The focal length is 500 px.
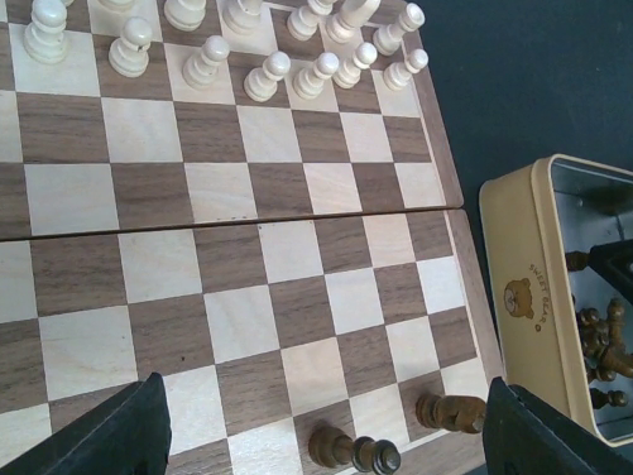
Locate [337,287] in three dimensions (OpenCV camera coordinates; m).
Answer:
(0.011, 0.025, 0.246)

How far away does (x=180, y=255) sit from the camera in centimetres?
20.9

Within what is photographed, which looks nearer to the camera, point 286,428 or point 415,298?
point 286,428

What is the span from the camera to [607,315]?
39.9cm

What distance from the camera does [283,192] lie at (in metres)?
0.243

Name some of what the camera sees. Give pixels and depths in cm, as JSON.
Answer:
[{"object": "board", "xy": [235, 222], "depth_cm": 22.8}]

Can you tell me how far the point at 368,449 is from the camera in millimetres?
188

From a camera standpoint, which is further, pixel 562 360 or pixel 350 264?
pixel 562 360

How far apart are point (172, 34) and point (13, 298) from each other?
13.6 centimetres

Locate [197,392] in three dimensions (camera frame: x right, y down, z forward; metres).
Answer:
(-0.048, 0.062, 0.200)

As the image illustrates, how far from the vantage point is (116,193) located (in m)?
0.202

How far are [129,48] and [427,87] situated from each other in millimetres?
187

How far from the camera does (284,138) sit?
251 millimetres

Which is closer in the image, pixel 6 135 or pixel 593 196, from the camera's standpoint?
pixel 6 135

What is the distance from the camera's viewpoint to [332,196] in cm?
25.7

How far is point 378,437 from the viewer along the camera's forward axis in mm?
238

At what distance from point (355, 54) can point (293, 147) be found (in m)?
0.061

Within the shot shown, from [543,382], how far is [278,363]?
0.583 feet
